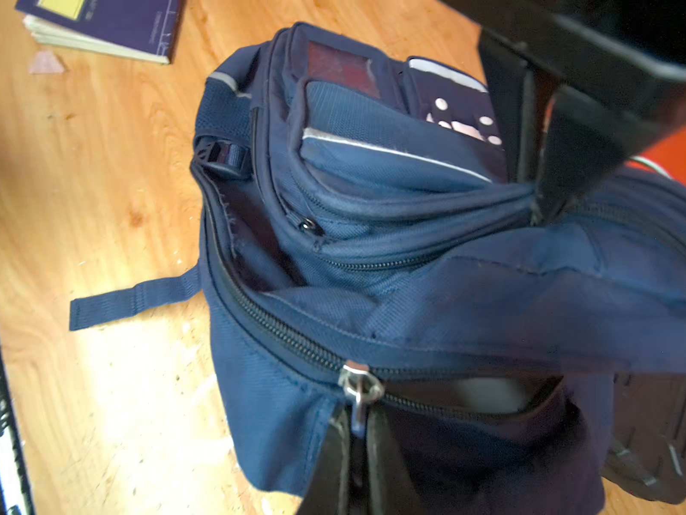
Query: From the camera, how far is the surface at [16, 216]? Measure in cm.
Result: 28.3 centimetres
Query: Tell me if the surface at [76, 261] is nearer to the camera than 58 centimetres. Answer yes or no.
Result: yes
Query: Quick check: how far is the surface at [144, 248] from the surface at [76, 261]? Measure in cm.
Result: 5.5 centimetres
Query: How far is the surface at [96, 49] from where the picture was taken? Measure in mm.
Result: 341 millimetres
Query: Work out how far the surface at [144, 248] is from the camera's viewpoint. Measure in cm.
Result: 29.3 centimetres
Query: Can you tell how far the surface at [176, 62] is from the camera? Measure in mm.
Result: 361 millimetres
